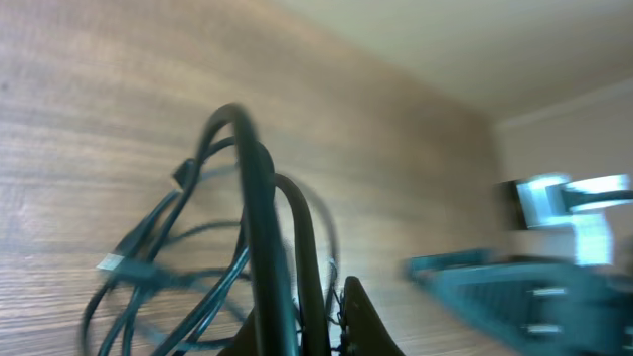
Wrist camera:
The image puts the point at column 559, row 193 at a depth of 23.0 cm.
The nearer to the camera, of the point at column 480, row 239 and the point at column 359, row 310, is the point at column 359, row 310.
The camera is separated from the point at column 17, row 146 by 24.1 cm.
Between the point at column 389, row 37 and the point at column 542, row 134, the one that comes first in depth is the point at column 389, row 37.
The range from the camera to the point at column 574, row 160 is 72.0 cm.
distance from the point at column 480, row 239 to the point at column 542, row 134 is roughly 33.0 cm
